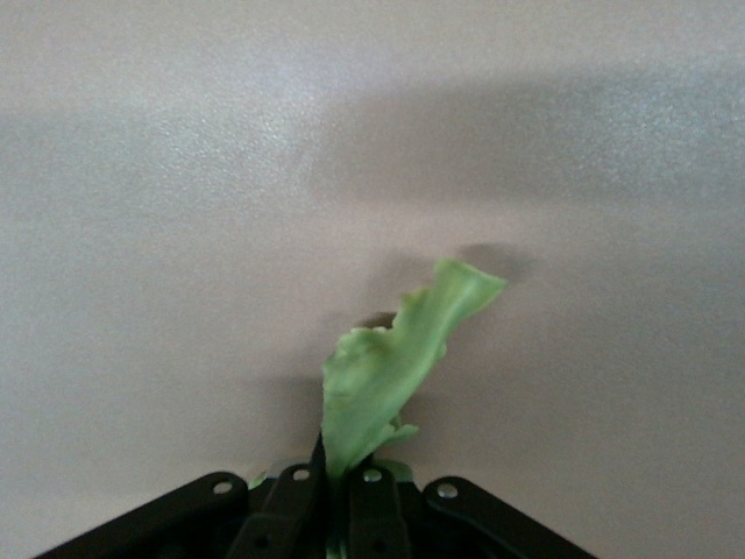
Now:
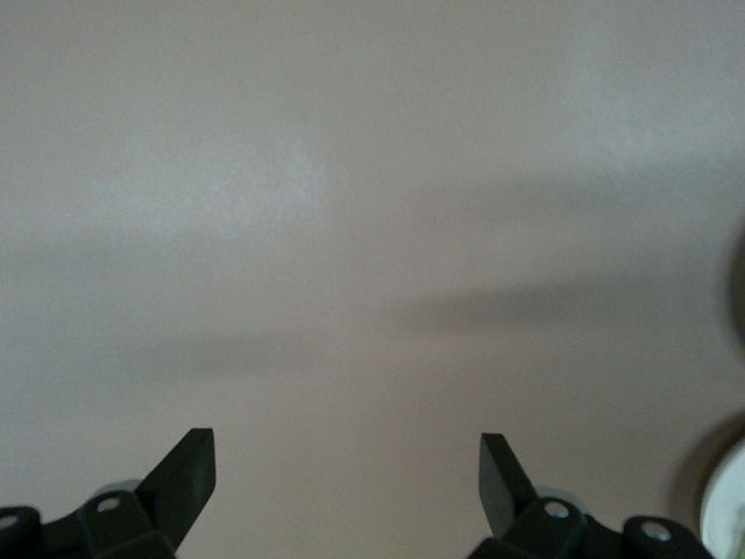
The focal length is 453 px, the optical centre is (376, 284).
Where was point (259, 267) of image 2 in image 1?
[185, 353]
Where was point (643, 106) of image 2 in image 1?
out of view
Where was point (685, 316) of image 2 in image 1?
out of view
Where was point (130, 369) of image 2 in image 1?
out of view
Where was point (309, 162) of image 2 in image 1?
[318, 110]
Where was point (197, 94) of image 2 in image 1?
out of view
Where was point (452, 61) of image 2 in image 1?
out of view
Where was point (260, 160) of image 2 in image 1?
[188, 93]
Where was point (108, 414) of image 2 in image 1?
out of view
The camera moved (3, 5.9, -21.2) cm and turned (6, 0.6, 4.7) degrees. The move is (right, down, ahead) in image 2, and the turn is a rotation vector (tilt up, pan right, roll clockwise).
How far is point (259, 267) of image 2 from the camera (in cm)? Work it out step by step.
In image 1: (185, 353)
Lens distortion: small
Without the rotation = (185, 353) rotated by (-6, -0.6, -4.7) degrees = (183, 419)
Disparity in y = 419 - 267 = 152 px
Pixels from centre = 419 - 284 = 135 px
Depth = (focal length * move down - pixels from centre * move ahead) / disparity = (453 * 5.9 - 135 * (-21.2)) / 152 = (2672.7 - (-2862)) / 152 = 5534.7 / 152 = 36.4 cm
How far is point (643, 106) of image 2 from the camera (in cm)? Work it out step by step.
In image 1: out of view, so can't triangulate
Estimated depth ~ 32.1 cm
